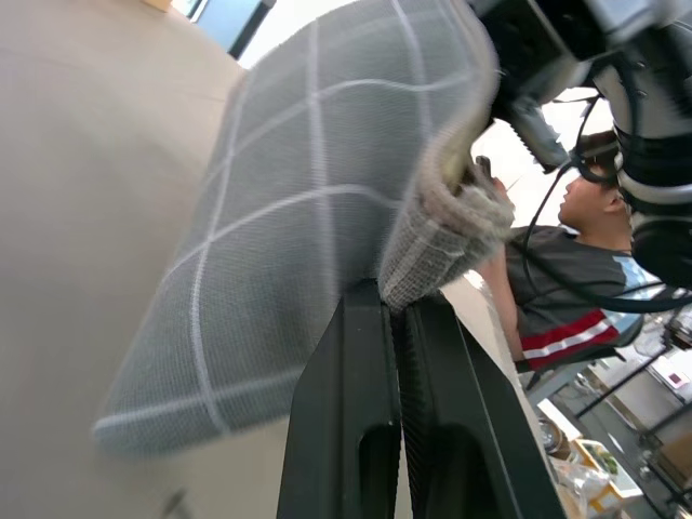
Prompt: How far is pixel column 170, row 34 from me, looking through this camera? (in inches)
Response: The camera is 18.9 in from pixel column 170, row 34.

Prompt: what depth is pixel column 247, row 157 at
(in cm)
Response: Somewhere near 14.4 cm.

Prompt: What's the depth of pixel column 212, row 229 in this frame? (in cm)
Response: Its depth is about 12.3 cm.

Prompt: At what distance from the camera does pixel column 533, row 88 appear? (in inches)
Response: It's 6.6 in away.

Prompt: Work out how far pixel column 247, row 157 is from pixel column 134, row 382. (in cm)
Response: approx 7.8 cm

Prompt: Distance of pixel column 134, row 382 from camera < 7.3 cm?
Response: No

